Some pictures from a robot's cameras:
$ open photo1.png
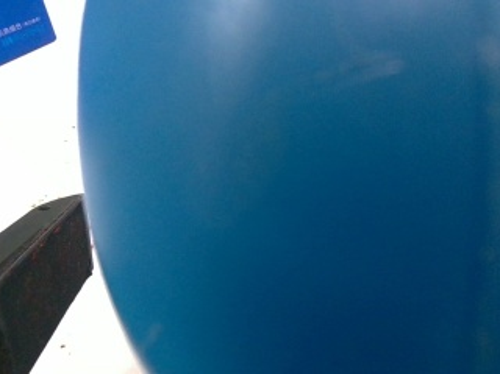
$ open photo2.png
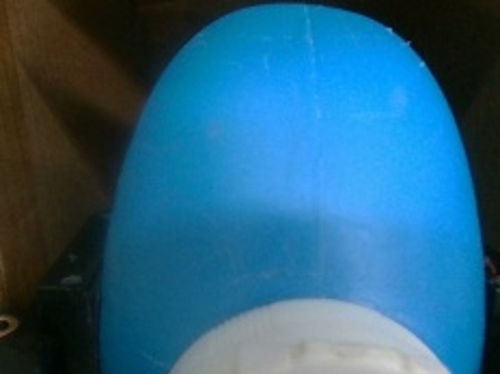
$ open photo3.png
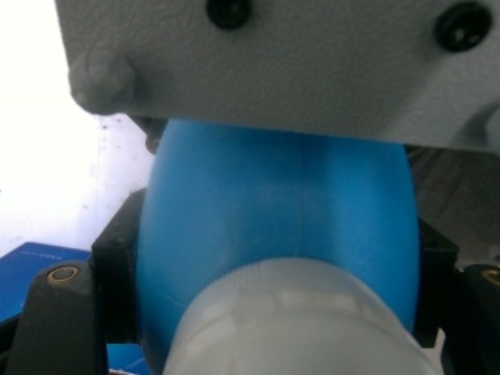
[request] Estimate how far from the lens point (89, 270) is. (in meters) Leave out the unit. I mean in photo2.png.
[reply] 0.079
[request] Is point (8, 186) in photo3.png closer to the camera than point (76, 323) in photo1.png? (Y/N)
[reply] N
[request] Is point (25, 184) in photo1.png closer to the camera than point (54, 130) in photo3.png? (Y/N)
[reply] Y
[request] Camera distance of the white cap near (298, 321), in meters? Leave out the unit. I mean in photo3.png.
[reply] 0.048
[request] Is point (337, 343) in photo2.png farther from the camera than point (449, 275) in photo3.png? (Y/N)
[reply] N
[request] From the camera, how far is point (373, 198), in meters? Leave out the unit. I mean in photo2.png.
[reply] 0.070
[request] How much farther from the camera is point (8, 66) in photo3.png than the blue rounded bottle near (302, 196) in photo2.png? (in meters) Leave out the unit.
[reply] 0.261
